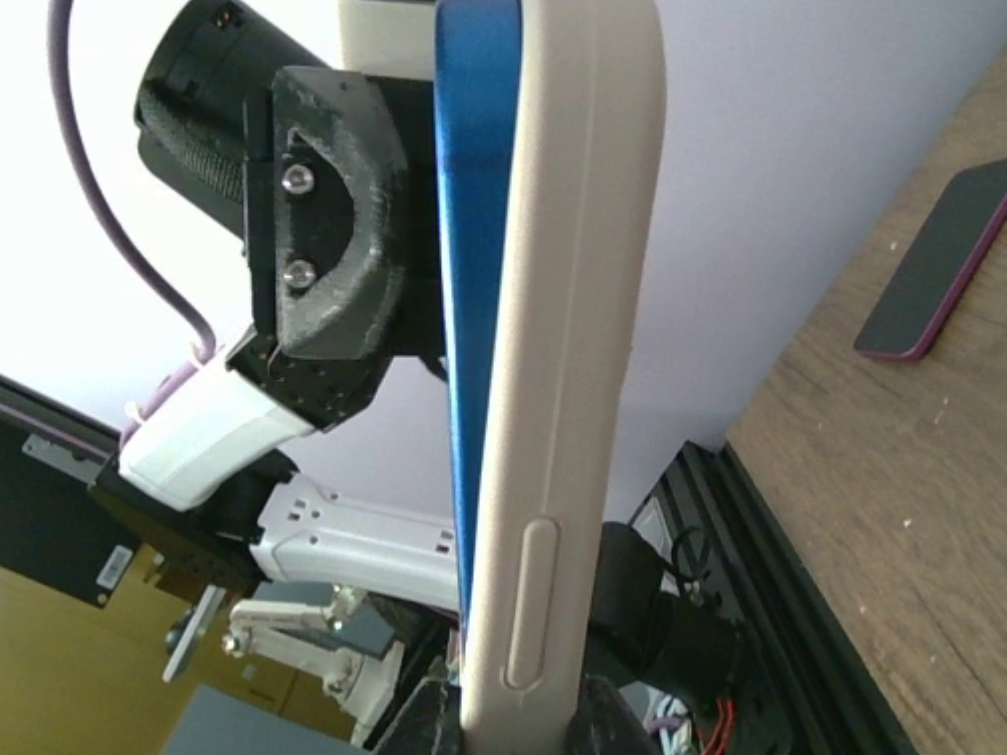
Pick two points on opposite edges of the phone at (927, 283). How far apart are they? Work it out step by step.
Real span ≈ 14.9 cm
Opposite edges: (882, 359), (1001, 160)
Span in the image = √((1001 - 882)² + (359 - 160)²) = 232 px
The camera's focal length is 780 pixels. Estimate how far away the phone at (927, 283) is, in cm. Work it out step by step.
Distance = focal length × real span / span in the image = 780 × 14.9 / 232 = 50.1 cm
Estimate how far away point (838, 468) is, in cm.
52.8
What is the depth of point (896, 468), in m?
0.471
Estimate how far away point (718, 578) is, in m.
0.581
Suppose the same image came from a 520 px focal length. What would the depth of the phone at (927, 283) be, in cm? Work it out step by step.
Distance = focal length × real span / span in the image = 520 × 14.9 / 232 = 33.4 cm
